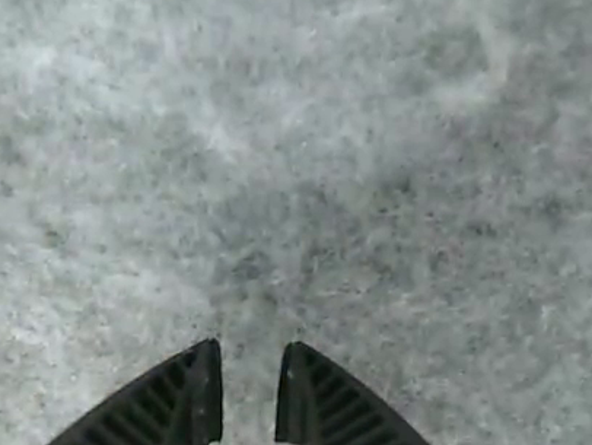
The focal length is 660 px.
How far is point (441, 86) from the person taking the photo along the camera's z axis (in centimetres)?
13.4

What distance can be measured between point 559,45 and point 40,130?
104mm

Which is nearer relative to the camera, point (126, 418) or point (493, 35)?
point (126, 418)

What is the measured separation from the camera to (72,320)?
13.3 centimetres

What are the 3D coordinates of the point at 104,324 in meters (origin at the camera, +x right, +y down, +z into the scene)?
(-0.040, 0.021, 0.133)

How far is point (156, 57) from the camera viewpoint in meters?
0.129

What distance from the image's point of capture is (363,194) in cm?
13.5

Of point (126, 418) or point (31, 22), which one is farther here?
point (31, 22)

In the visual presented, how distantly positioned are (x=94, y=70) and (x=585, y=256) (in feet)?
0.350

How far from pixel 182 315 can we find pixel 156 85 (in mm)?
47

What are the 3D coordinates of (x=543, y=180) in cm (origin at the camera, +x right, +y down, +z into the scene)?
(5.0, -0.9, 13.7)

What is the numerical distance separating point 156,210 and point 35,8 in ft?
0.147

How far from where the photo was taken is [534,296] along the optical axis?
0.139m

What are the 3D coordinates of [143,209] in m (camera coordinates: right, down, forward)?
(-0.031, -0.003, 0.132)

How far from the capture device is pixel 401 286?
0.450 ft

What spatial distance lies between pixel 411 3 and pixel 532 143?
0.037 metres

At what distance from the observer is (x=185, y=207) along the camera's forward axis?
0.132m

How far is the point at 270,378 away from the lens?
0.137 meters

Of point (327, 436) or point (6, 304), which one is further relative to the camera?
point (6, 304)

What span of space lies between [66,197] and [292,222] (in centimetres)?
4.6

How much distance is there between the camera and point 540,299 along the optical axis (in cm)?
14.0
